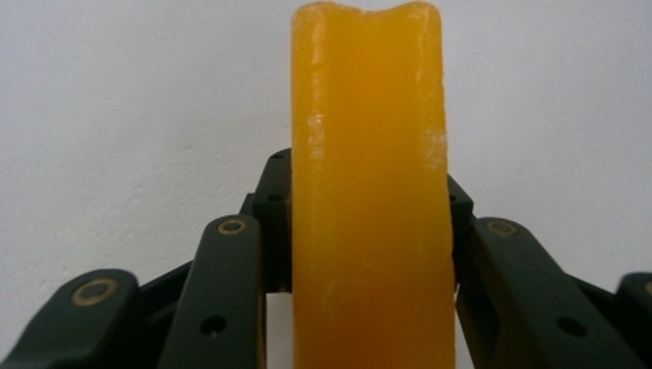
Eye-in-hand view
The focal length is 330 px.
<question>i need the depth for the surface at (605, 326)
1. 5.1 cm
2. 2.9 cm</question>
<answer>1</answer>
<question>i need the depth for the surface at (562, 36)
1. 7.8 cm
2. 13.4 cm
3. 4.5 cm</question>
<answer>2</answer>
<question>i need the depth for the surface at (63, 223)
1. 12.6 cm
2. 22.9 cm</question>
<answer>1</answer>
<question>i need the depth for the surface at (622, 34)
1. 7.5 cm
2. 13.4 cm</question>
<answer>2</answer>
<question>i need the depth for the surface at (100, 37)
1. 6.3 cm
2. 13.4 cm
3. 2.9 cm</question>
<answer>2</answer>
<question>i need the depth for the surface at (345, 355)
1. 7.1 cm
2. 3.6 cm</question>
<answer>1</answer>
